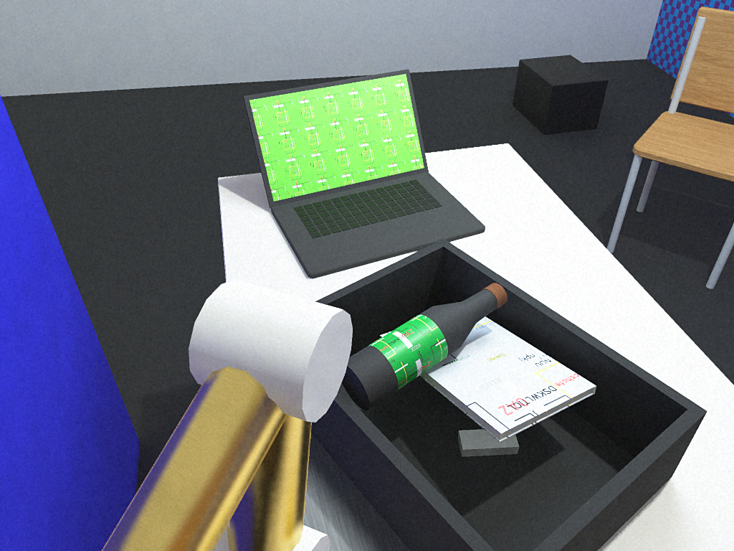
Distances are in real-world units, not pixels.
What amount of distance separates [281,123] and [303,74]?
9.808 feet

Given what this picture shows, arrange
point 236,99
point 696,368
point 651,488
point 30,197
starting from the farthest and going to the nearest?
point 236,99, point 30,197, point 696,368, point 651,488

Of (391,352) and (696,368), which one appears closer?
(391,352)

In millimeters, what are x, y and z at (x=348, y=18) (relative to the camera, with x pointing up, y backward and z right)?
(1615, -3759, -119)

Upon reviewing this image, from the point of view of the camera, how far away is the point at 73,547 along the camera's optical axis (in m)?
1.10

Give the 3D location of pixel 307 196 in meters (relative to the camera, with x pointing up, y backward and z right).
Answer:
(0.154, -1.174, -0.117)

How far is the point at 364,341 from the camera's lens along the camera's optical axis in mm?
856

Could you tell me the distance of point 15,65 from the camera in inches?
144.18

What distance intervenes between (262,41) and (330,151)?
2931mm

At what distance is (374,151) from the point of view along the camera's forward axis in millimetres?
1212

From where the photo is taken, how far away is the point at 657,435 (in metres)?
0.68

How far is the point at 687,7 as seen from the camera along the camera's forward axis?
3.73 metres

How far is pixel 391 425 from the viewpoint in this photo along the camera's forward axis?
75.9cm

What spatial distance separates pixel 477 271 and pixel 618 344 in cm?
24.5

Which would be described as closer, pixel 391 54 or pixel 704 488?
pixel 704 488

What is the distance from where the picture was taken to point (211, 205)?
2731 millimetres

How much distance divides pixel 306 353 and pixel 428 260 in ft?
1.79

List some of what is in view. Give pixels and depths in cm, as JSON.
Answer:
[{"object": "laptop", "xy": [351, 173], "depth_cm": 120.0}, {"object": "book", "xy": [505, 381], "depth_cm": 68.7}]
